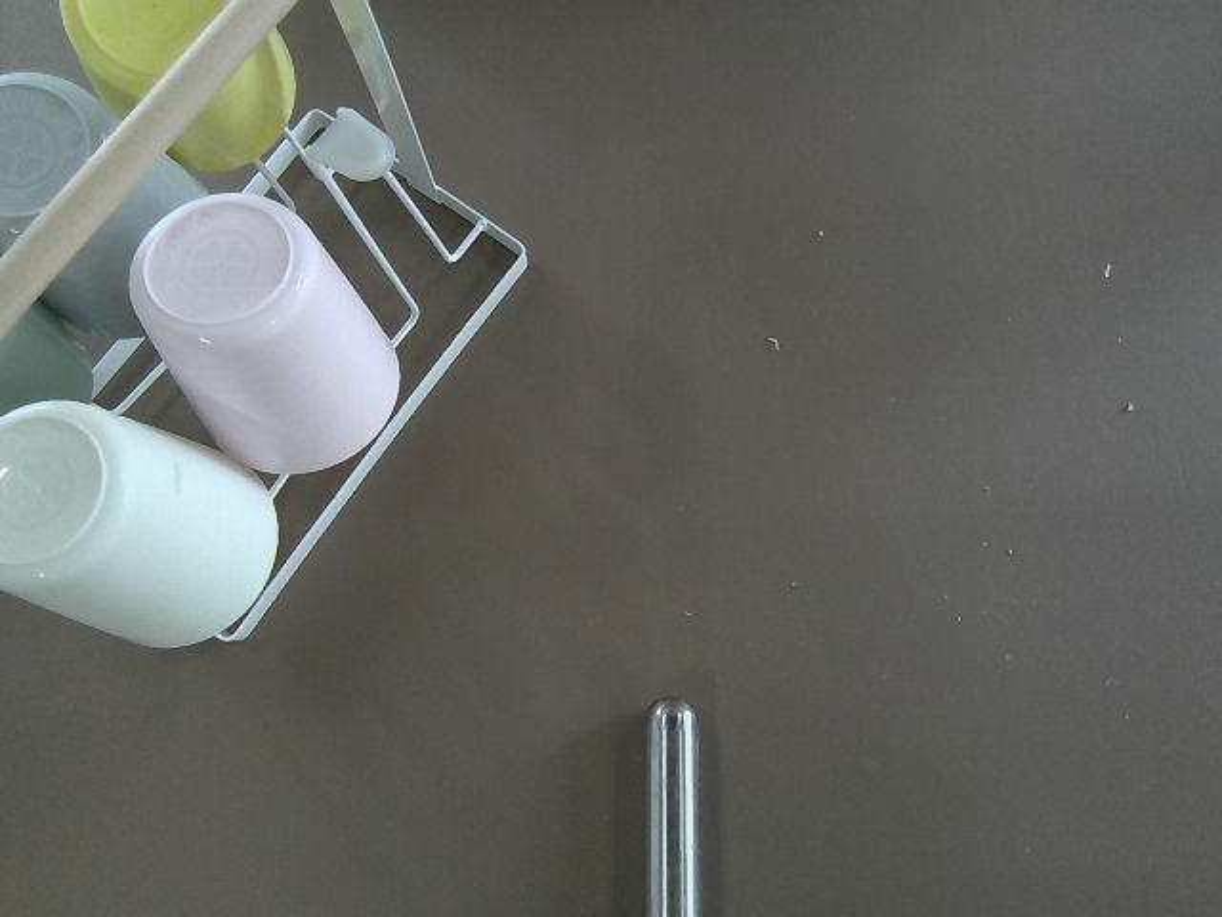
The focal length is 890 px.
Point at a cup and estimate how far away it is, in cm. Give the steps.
Location: (138, 533)
Endpoints: (86, 624), (160, 429)
Size in pixels = sqrt((160 - 86)^2 + (624 - 429)^2) = 209 px
True size: about 6.6 cm
Depth = focal length * true size / size in pixels = 890 * 6.6 / 209 = 28.1 cm
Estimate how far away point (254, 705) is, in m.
0.403
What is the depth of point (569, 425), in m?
0.431
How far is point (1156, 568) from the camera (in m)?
0.424
